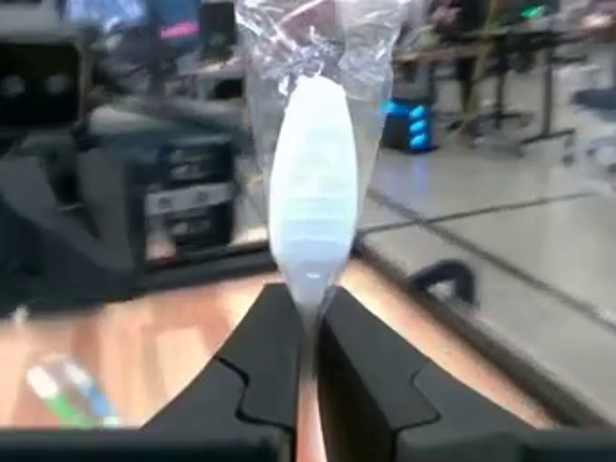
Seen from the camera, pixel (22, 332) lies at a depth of 61.8 cm.
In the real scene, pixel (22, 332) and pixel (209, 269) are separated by 22.8 cm, point to point.
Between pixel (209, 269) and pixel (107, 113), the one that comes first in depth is pixel (107, 113).
